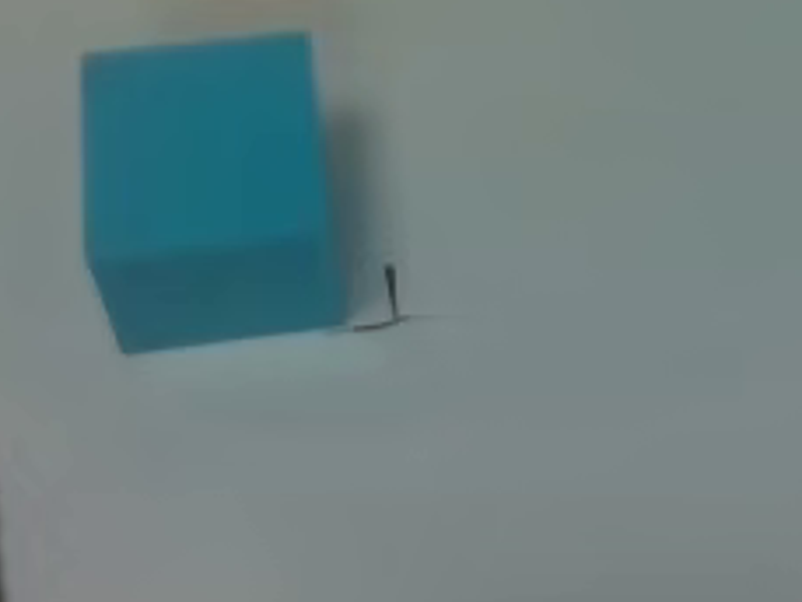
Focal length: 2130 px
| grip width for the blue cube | 4 centimetres |
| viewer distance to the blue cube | 36 centimetres |
